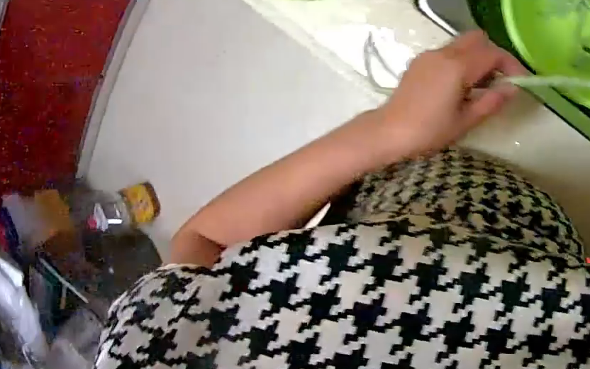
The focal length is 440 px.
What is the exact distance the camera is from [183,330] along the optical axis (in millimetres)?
202

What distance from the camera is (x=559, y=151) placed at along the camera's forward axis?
422 millimetres

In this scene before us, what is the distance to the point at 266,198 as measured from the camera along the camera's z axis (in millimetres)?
357

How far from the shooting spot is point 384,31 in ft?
1.57

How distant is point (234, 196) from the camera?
37.2 cm

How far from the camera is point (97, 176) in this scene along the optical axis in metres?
1.89

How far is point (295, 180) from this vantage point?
13.71 inches
